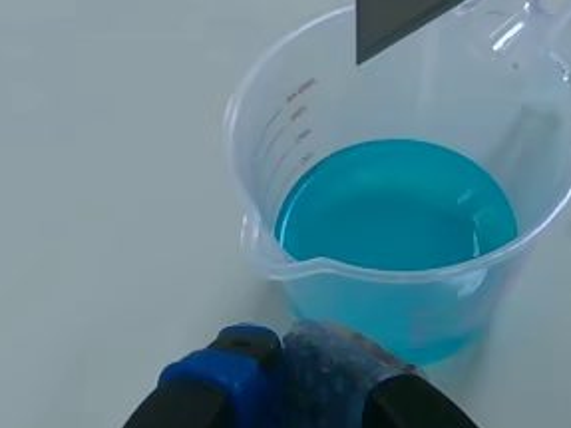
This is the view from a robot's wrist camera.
[request] Estimate depth: the spot at pixel x=98, y=40.
A. 15 in
B. 3 in
C. 7 in
D. 32 in
[reply] A
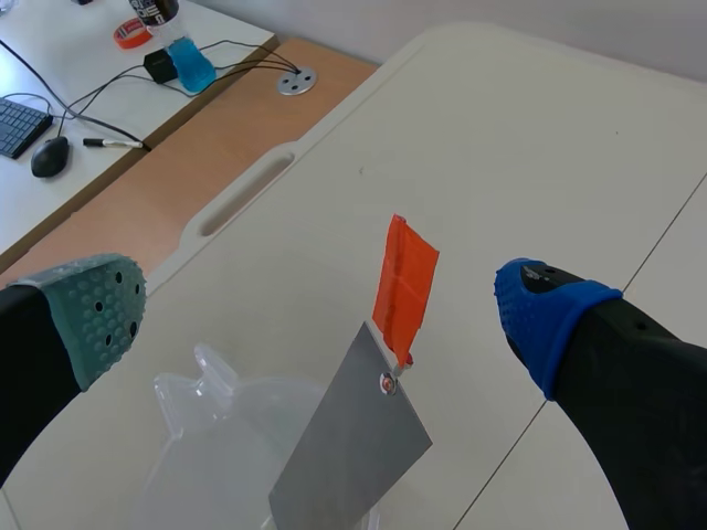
[request] Estimate depth: the spot at pixel x=439, y=94.
A. 15 in
B. 9 in
[reply] A
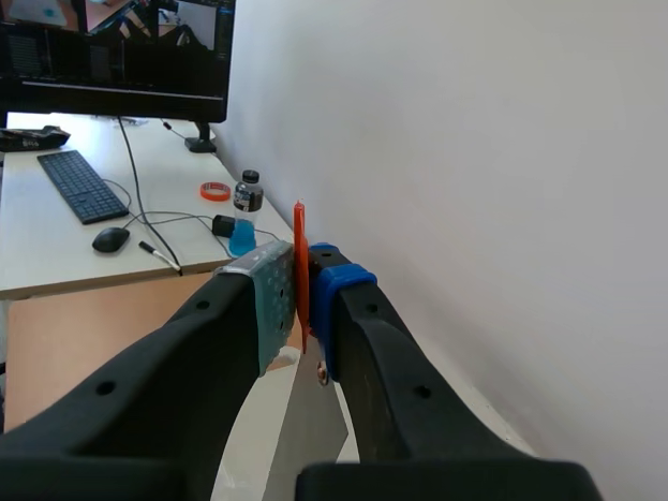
[request] Estimate depth: the spot at pixel x=78, y=240.
A. 159 in
B. 40 in
C. 20 in
D. 79 in
[reply] B
